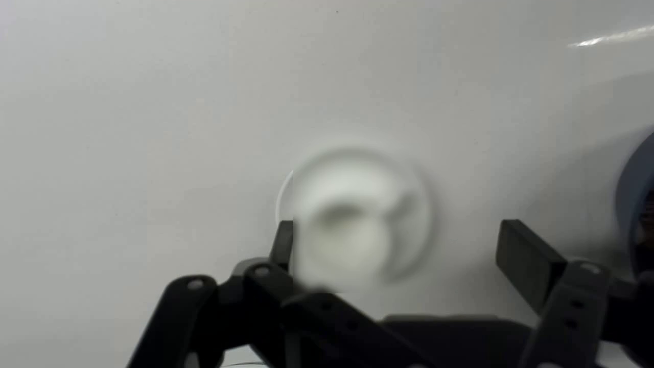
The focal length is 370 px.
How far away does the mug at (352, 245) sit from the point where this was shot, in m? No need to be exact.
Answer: 0.31 m
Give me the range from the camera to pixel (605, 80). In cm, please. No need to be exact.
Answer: 26 cm
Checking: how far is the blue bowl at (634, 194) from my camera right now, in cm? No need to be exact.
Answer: 24 cm
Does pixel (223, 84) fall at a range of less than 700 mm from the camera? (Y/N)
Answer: Y
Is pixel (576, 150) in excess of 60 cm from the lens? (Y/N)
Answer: N
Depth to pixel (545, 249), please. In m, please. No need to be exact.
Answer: 0.13 m
